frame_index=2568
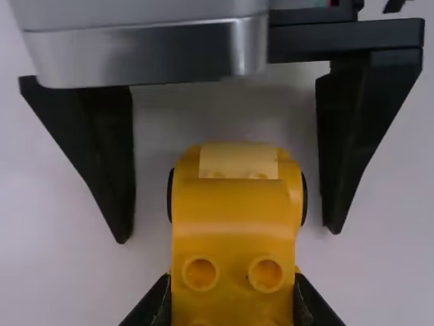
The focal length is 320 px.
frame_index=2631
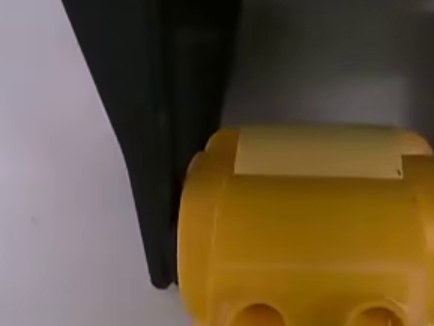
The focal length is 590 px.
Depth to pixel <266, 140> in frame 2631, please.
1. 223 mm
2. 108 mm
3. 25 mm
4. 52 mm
2.

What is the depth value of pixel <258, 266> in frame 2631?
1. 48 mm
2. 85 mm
2.

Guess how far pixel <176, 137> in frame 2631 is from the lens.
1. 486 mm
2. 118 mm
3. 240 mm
2.

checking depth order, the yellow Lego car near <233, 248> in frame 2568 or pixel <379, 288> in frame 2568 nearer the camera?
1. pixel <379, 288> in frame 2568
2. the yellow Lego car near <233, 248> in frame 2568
2.

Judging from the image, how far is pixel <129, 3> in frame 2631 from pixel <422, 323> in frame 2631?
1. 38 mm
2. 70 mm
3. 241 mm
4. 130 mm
2.

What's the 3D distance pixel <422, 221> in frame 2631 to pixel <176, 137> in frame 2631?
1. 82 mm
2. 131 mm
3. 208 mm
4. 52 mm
4.

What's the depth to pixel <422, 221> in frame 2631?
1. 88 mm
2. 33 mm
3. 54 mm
1.

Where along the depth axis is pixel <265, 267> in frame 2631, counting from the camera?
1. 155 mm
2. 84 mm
2.

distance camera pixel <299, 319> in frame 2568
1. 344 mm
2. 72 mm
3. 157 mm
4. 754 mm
2.

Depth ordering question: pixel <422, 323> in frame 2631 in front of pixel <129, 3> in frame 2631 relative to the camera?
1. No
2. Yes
2.

